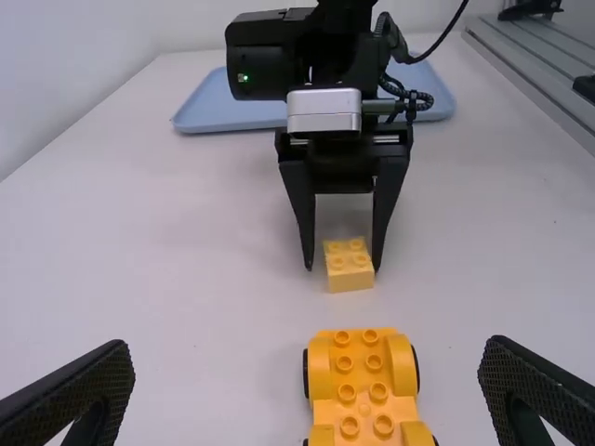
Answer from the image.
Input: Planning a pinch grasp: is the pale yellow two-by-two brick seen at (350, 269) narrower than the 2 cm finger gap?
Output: no
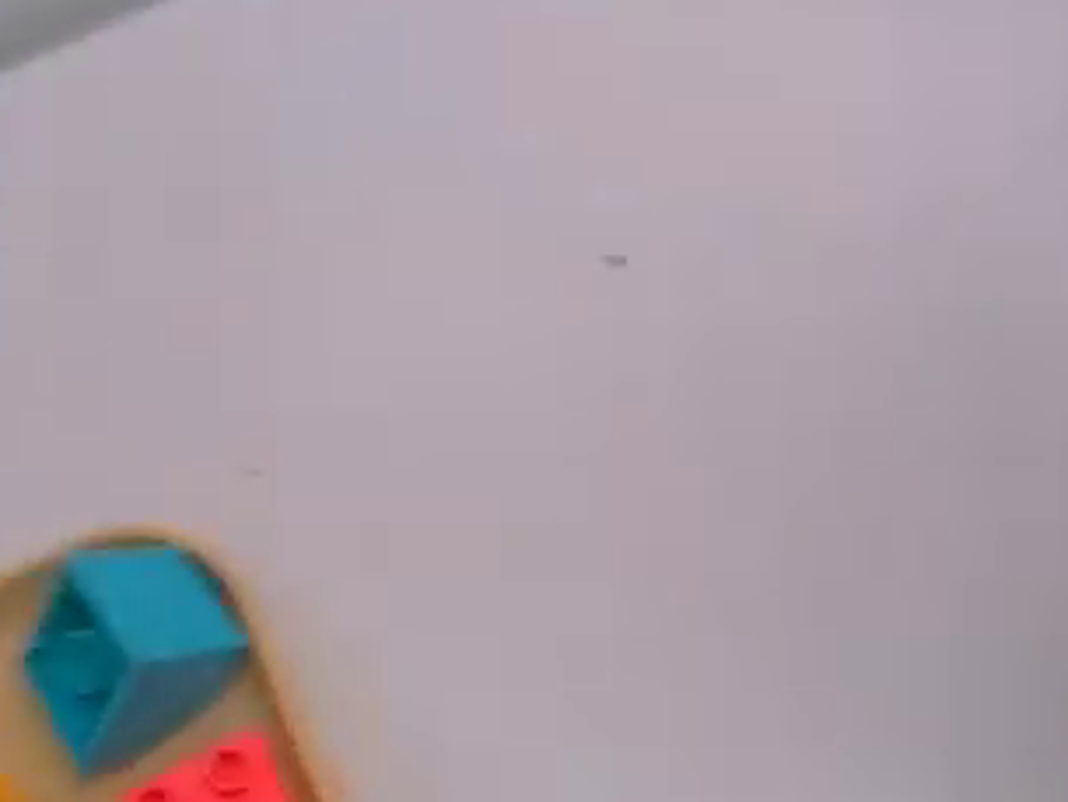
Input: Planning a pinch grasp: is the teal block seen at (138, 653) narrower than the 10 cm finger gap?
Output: yes
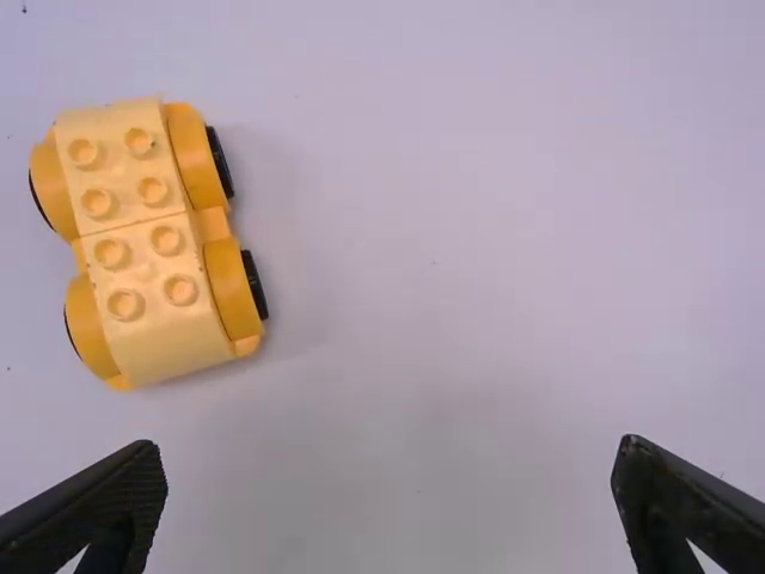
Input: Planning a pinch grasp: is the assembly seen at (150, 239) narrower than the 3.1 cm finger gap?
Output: no
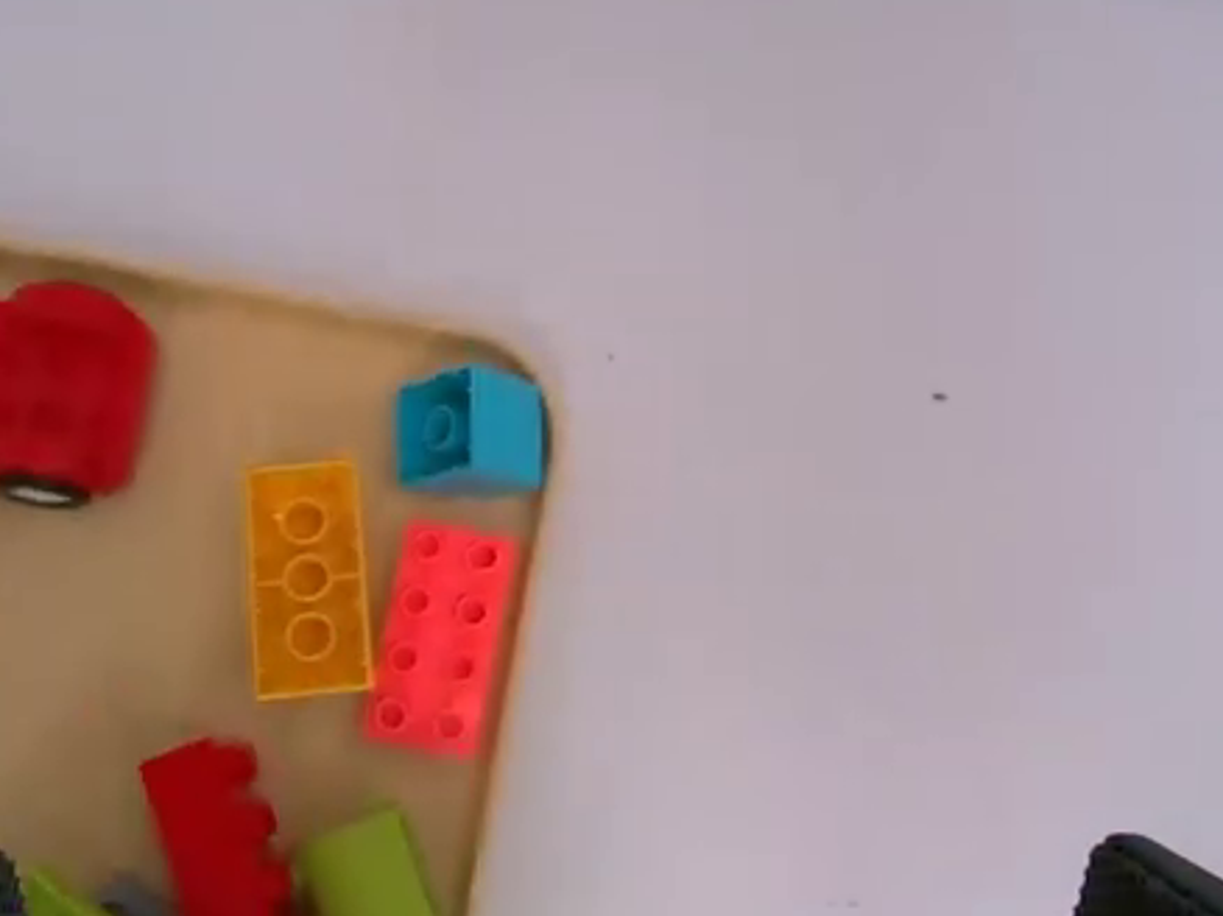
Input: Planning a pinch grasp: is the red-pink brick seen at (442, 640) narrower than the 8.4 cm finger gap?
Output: yes
